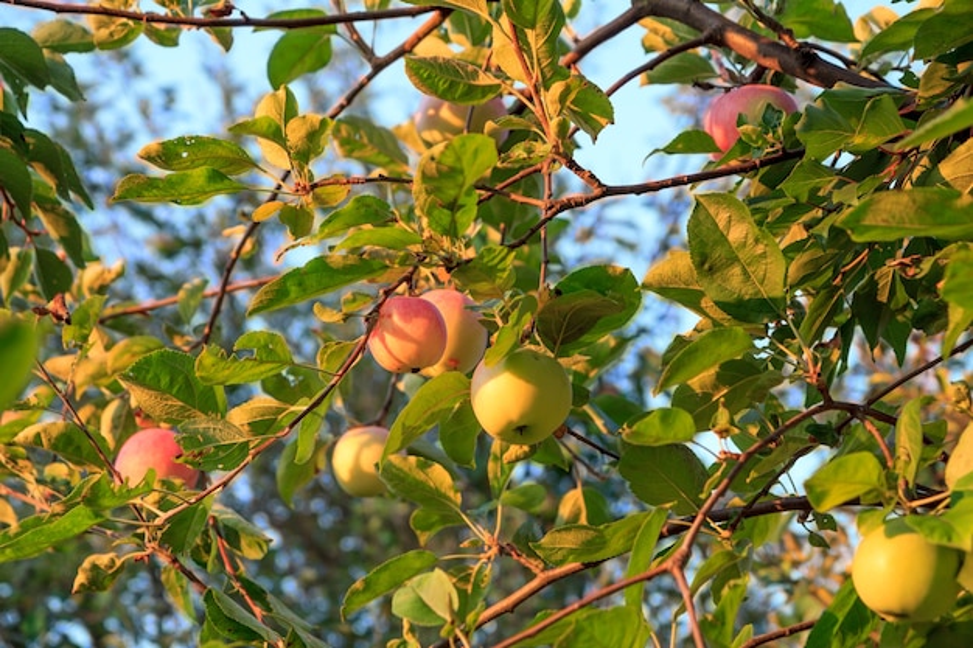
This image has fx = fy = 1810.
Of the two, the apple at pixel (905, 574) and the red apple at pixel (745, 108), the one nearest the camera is the apple.
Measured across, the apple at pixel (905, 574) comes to 61 millimetres.
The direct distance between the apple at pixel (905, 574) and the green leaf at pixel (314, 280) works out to 416 millimetres.
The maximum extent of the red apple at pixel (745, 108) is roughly 70 millimetres.
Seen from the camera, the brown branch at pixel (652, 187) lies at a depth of 1204 millimetres.
